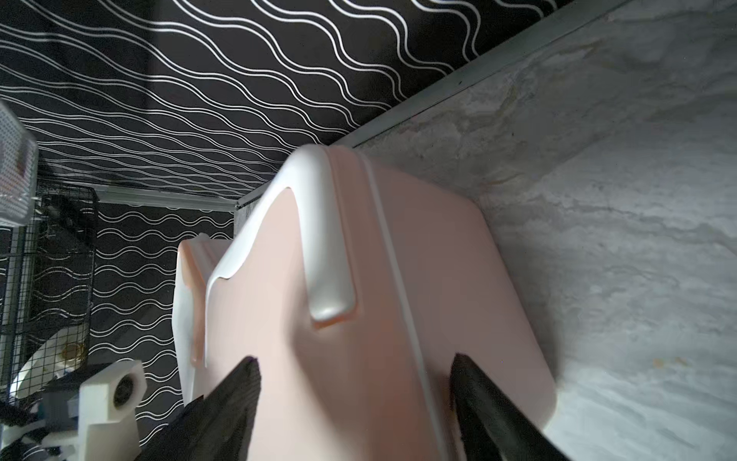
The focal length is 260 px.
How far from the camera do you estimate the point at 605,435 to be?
0.14m

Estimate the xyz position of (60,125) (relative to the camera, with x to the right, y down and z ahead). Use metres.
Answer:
(-0.409, -0.129, 0.355)

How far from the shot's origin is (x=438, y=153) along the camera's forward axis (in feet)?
0.77

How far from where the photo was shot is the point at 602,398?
147 millimetres

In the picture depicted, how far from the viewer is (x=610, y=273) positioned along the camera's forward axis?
14.7 centimetres

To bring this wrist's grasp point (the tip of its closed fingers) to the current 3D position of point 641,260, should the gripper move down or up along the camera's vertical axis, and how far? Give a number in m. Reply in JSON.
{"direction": "up", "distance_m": 0.033}

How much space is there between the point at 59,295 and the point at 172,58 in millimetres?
608

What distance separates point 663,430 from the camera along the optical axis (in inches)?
5.13

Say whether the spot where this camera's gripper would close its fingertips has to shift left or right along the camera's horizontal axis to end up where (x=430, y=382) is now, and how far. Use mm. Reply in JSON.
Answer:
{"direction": "right", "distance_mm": 23}

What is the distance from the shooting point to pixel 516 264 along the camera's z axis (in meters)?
0.18

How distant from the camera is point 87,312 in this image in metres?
0.55

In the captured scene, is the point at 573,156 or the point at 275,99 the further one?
the point at 275,99

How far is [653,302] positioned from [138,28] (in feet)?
1.32

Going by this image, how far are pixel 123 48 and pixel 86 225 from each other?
49.3cm

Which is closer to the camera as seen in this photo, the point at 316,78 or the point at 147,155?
the point at 316,78

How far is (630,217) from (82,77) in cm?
48.2

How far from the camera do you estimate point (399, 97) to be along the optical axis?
0.28 metres

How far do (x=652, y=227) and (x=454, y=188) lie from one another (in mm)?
116

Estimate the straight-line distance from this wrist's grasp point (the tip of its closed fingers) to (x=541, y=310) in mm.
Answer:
143

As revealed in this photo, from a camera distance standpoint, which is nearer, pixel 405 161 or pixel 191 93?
pixel 405 161

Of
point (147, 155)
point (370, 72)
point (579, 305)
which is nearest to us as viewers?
point (579, 305)

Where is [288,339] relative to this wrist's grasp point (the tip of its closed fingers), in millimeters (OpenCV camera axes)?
(-27, -9, 5)

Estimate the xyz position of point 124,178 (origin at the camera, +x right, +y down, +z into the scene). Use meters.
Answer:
(-0.497, -0.095, 0.551)

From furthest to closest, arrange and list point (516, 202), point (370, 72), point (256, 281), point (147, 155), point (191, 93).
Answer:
1. point (147, 155)
2. point (191, 93)
3. point (370, 72)
4. point (516, 202)
5. point (256, 281)

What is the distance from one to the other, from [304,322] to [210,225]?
0.75m

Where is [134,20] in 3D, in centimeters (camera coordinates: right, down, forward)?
(-18.3, -15.7, 21.1)

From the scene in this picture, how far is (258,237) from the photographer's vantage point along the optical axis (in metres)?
0.13
